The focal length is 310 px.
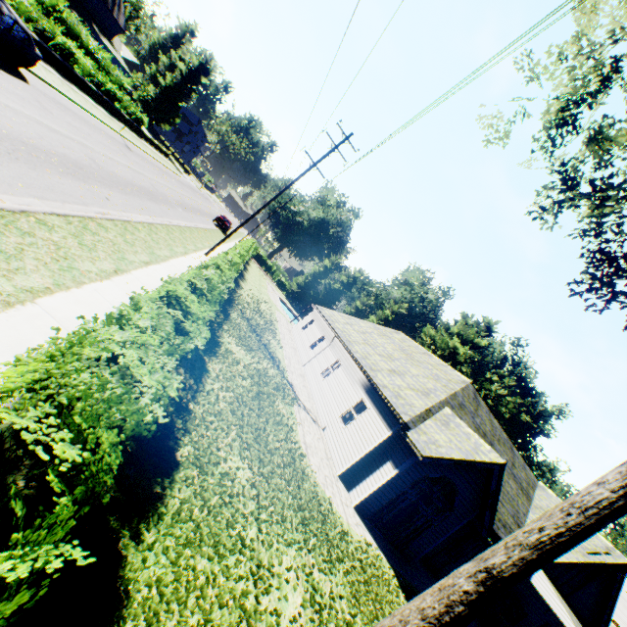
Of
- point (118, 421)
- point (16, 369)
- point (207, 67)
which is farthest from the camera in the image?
point (207, 67)

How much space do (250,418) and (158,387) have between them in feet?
20.3

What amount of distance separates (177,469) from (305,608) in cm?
348

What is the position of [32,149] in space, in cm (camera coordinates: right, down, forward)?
(-834, -487, 931)

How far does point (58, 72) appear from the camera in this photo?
66.2 feet

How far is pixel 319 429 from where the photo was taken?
14984mm

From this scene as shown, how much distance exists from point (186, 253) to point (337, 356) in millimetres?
10931

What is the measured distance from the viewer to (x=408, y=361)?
19.7 meters

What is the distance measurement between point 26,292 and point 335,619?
8.36 m

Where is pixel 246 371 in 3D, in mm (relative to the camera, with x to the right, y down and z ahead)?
(-2520, 2189, 11773)

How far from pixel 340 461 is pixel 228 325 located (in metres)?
7.43

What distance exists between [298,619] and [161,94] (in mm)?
68257

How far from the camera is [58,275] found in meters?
6.12

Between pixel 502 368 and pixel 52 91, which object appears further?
pixel 502 368

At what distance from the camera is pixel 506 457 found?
61.3 ft

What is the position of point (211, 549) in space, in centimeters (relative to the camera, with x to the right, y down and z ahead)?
(-158, 365, 485)

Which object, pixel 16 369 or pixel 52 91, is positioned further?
pixel 52 91

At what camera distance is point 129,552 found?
3.82 metres

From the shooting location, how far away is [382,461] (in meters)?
12.3

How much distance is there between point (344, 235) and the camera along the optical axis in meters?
71.1

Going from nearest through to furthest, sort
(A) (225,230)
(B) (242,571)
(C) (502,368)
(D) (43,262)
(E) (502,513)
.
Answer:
(B) (242,571), (D) (43,262), (E) (502,513), (A) (225,230), (C) (502,368)

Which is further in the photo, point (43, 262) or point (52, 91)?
point (52, 91)

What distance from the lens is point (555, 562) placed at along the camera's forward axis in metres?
15.2
